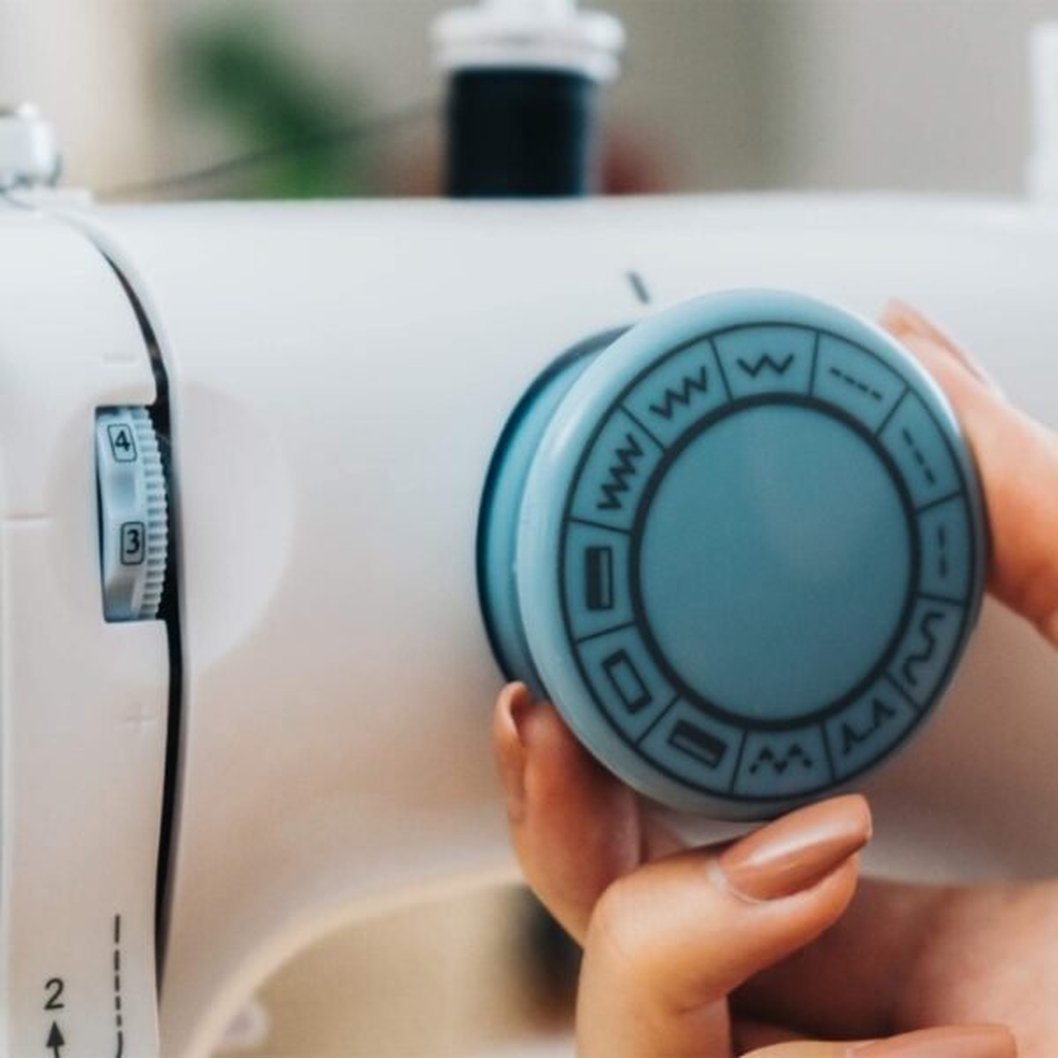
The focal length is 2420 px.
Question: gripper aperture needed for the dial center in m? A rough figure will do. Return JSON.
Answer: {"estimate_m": 0.03}

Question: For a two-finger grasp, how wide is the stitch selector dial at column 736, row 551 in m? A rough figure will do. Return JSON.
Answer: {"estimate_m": 0.05}

